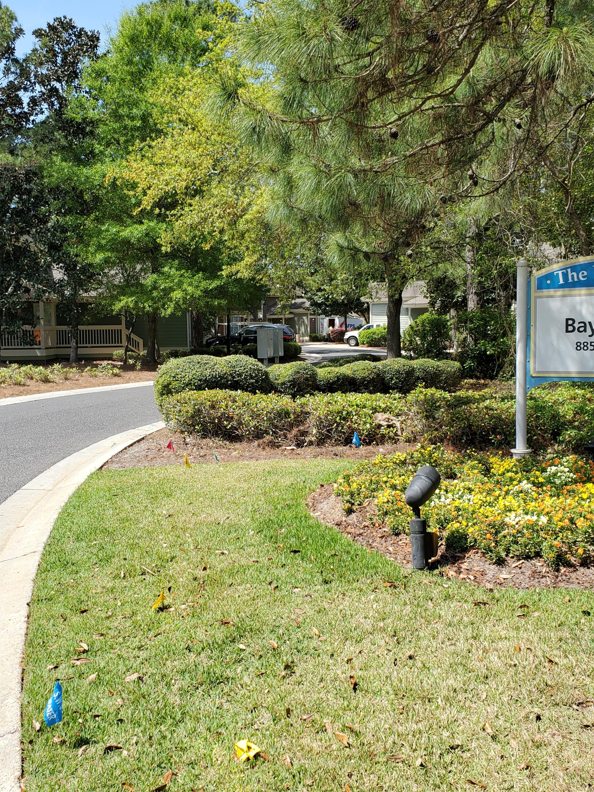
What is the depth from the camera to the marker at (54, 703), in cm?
290.0
